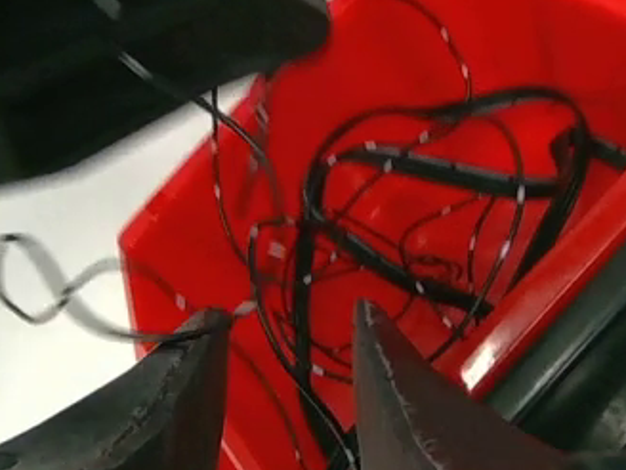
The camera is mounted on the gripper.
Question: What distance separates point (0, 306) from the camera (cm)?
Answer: 37.1 cm

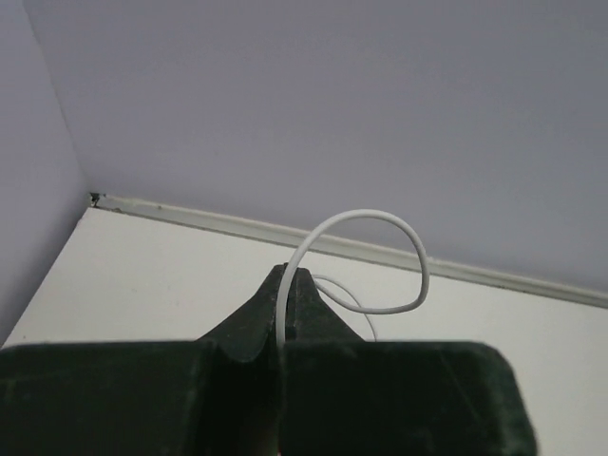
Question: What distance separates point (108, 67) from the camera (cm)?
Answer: 44.1 cm

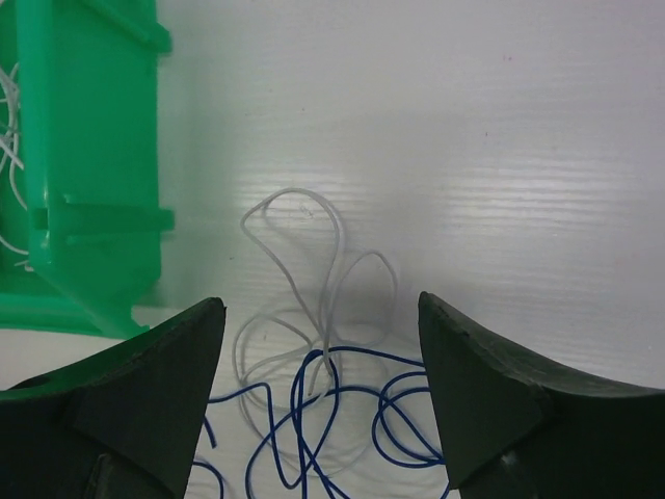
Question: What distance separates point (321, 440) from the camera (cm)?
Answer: 21.2 cm

